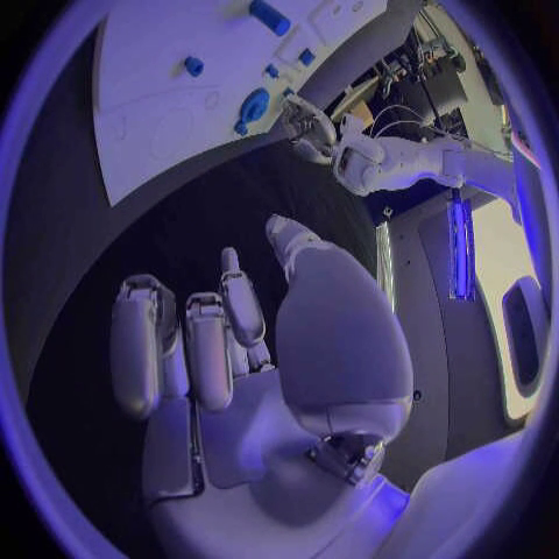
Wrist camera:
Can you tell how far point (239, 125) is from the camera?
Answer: The depth is 23.2 cm.
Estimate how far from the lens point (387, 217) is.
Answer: 216.7 cm.
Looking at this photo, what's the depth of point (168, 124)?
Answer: Depth: 12.2 cm.
